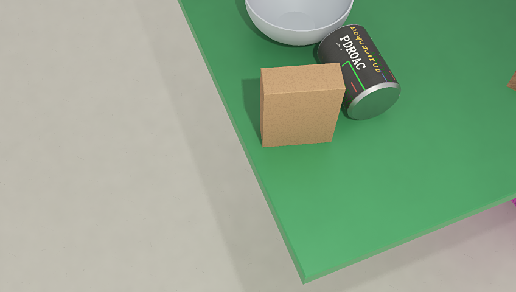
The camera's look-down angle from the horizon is 60 deg.
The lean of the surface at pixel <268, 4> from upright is 50 deg.
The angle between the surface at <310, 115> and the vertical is 0 deg.
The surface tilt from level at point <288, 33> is 87 deg.
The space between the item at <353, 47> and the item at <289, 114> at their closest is 17 millimetres.
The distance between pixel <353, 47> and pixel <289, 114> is 133 millimetres.
